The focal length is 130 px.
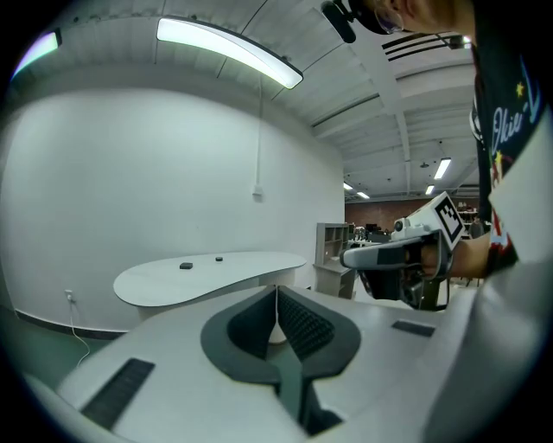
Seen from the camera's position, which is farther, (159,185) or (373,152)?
(373,152)

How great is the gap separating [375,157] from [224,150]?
127.23 inches

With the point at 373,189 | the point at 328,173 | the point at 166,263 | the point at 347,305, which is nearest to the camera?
the point at 347,305

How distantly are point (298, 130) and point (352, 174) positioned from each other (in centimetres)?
292.1

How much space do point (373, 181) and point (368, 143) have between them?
2.471m

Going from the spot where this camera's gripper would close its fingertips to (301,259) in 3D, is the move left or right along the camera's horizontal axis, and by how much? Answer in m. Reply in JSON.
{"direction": "right", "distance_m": 0.190}

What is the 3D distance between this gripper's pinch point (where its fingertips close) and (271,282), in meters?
0.866

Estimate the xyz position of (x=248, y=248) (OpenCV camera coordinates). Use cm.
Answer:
(-26.4, 25.7, 120.7)

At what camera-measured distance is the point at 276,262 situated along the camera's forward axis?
90.8cm

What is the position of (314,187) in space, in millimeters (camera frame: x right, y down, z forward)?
(545, -496, 1796)

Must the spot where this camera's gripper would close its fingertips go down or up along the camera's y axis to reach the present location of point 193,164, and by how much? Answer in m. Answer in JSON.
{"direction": "up", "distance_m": 0.517}

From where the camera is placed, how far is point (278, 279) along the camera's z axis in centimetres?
87.6

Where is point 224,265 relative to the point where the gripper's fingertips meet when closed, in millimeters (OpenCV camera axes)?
(-342, 226, 670)

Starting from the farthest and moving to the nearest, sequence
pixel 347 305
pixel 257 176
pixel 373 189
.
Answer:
pixel 373 189 > pixel 257 176 > pixel 347 305

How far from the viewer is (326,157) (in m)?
2.015

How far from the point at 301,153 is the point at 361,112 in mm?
1020

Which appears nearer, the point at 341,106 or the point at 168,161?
the point at 168,161

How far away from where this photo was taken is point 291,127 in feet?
5.061

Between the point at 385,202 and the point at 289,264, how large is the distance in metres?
6.216

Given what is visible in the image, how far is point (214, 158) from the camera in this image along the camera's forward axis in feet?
3.304

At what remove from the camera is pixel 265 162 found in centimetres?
131.1

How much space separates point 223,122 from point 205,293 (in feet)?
4.555

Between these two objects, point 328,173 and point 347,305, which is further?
point 328,173

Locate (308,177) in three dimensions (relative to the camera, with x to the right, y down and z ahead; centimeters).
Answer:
(44.0, -60.8, 171.8)

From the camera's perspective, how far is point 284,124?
146.6 centimetres

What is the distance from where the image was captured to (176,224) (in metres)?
0.850

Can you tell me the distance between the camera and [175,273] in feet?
1.847
